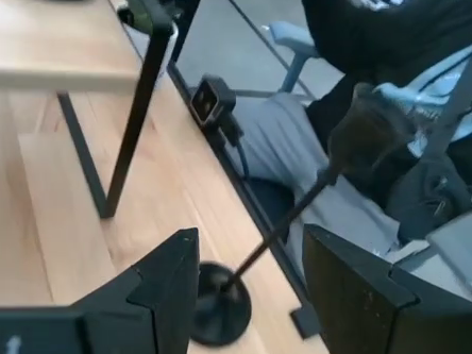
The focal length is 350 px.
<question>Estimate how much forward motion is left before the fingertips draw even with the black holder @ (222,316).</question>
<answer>12.0 cm</answer>
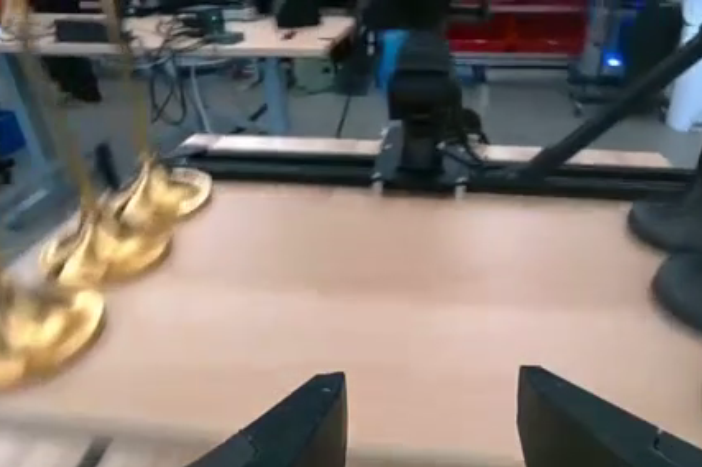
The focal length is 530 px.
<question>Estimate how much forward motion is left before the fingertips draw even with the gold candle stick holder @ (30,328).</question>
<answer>10.4 cm</answer>
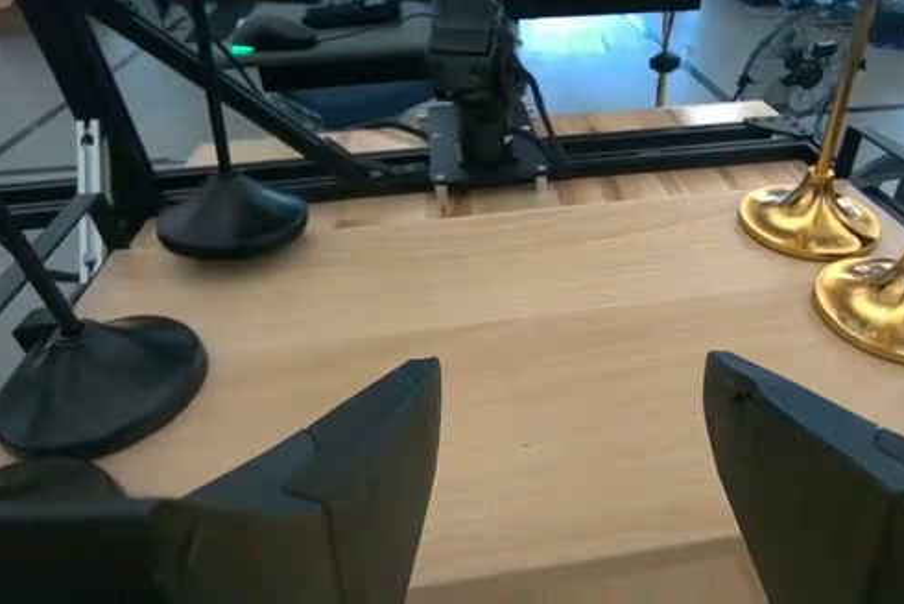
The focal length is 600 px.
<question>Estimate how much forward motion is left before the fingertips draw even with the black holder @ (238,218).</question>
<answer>19.4 cm</answer>
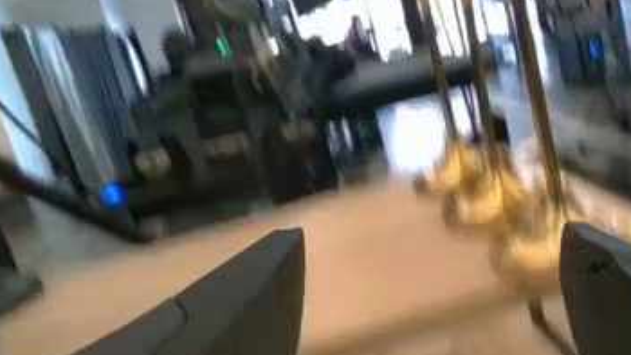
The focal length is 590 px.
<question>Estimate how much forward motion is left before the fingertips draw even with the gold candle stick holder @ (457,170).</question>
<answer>25.7 cm</answer>
